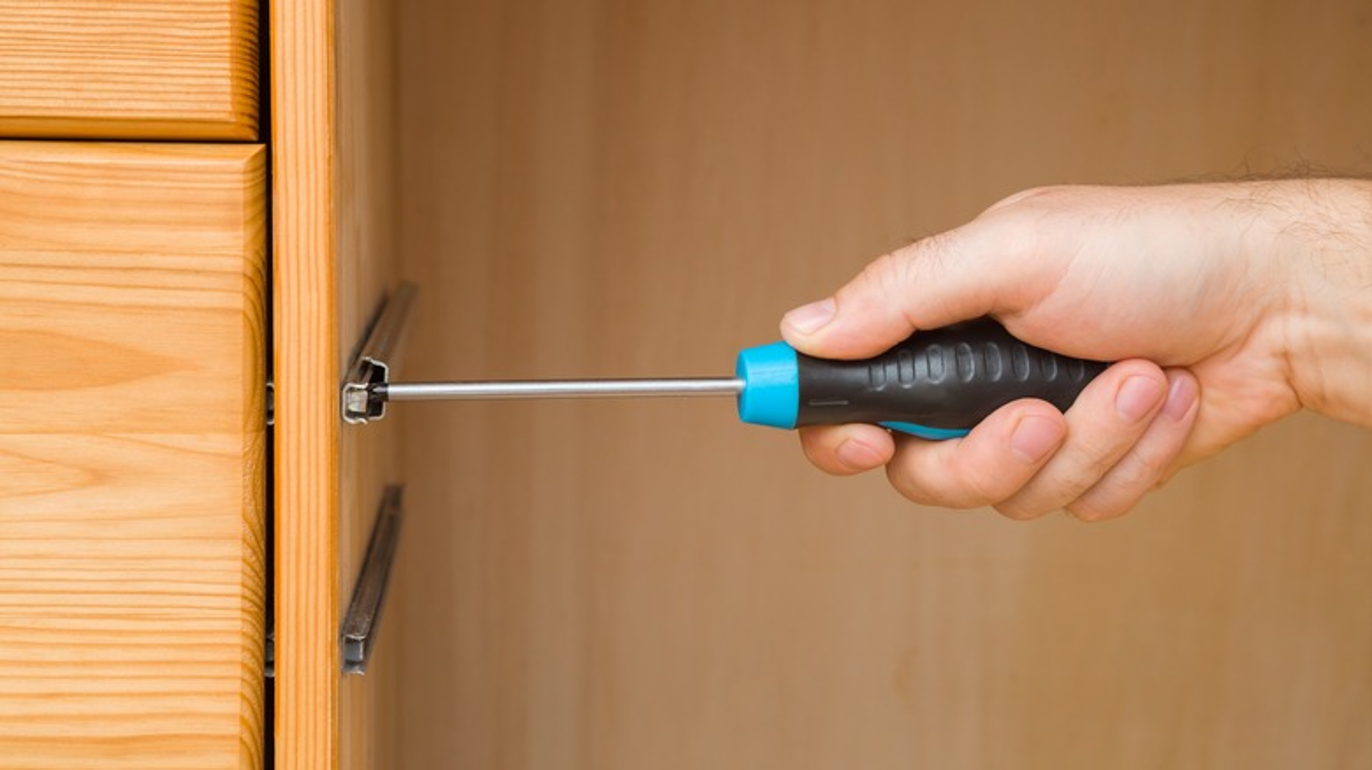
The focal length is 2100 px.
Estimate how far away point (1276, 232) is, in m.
0.610
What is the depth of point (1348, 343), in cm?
62.3
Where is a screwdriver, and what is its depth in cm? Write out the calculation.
Pixel: (836, 387)
Endpoints: (366, 392), (1105, 366)
Apparent size = sqrt((1105 - 366)^2 + (392 - 366)^2) = 739 px
Physical size ≈ 20.3 cm
Depth = focal length * physical size / apparent size = 2100 * 20.3 / 739 = 57.7 cm
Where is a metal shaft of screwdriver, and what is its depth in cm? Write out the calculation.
Pixel: (554, 389)
Endpoints: (375, 392), (741, 385)
Apparent size = sqrt((741 - 375)^2 + (392 - 385)^2) = 366 px
Physical size ≈ 9.7 cm
Depth = focal length * physical size / apparent size = 2100 * 9.7 / 366 = 55.7 cm
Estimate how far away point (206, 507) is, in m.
0.512
